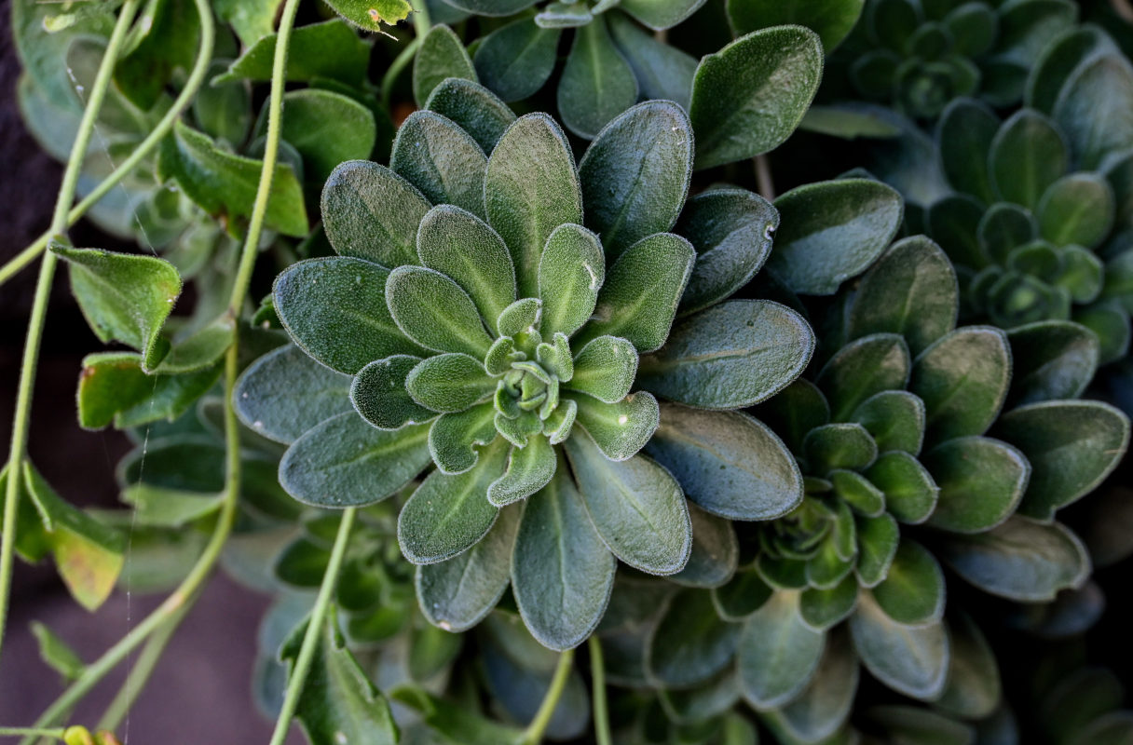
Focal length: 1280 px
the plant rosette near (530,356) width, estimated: 12.1 cm
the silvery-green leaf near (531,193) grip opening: 2.0 cm
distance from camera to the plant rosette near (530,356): 28.4 cm
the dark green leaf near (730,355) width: 2.2 cm
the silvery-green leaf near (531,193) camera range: 26.9 cm
